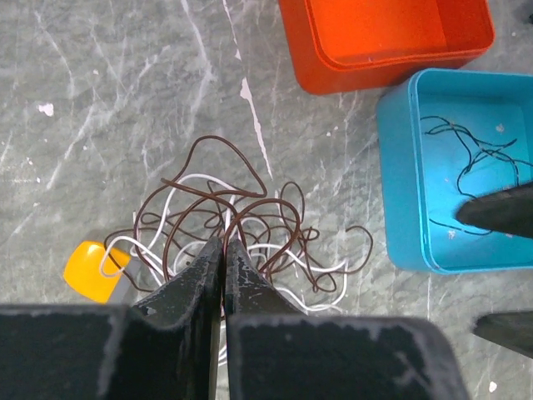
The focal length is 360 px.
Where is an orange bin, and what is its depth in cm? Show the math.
Location: (363, 42)
Edge pixels: (289, 47), (489, 47)
Apparent size = 489 − 289 = 200 px
True size ≈ 19.4 cm
Depth = focal length × true size ÷ apparent size = 360 × 19.4 ÷ 200 = 34.9 cm
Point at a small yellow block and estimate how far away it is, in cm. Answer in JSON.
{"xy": [84, 278], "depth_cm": 28.0}
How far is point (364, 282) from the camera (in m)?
0.347
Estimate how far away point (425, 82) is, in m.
0.348
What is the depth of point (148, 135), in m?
0.323
